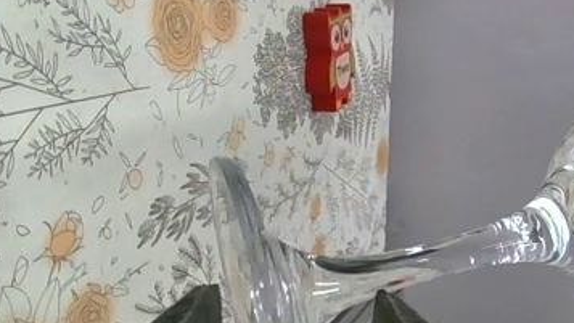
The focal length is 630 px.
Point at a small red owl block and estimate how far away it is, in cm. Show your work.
Location: (327, 26)
Edge pixels: (326, 5), (332, 111)
Apparent span = sqrt((332 - 326)^2 + (111 - 5)^2) = 106 px
Actual span: about 7.2 cm
Depth = focal length * actual span / apparent span = 630 * 7.2 / 106 = 42.8 cm
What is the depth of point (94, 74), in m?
0.248
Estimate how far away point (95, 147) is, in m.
0.253
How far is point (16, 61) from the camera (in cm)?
21.3
